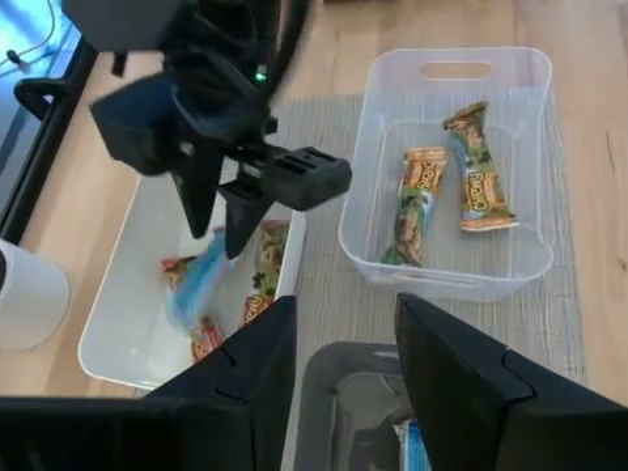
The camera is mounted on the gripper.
dist the point at x=539, y=62 to the point at x=567, y=289 (cm): 18.2
dist the point at x=124, y=360 to the point at x=127, y=322 (cm): 3.1
dist the point at x=93, y=190 to the point at x=166, y=233 (cm): 14.5
depth of the point at x=38, y=274 (cm): 38.6
farther from lens, the point at x=567, y=289 or the point at x=166, y=233: point at x=166, y=233
distance from camera to the point at x=539, y=62 (cm): 34.4
